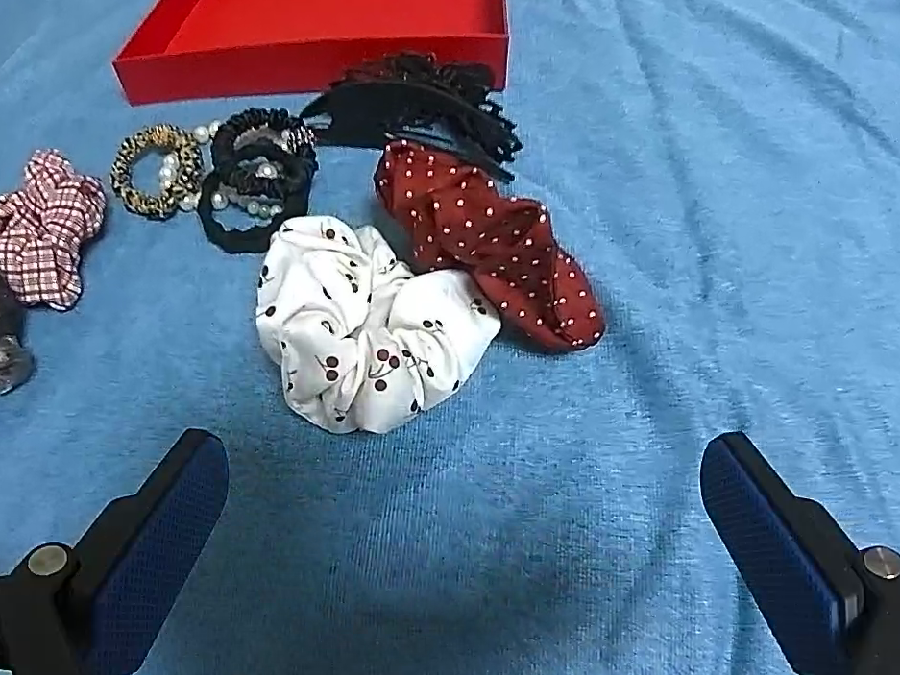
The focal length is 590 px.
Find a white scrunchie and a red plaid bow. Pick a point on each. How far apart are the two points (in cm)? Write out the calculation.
White scrunchie: at (371, 343), depth ≈ 17.7 cm
Red plaid bow: at (35, 230), depth ≈ 22.8 cm
Difference in the image plane ≈ 18.2 cm
Depth difference = 22.8 − 17.7 = 5.1 cm
Straight-line distance = √(difference in the image plane² + depth difference²) = √(18.2² + 5.1²) = 18.9 cm
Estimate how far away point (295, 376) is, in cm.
18.0
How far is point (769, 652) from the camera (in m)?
0.144
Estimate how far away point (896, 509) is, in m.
0.168
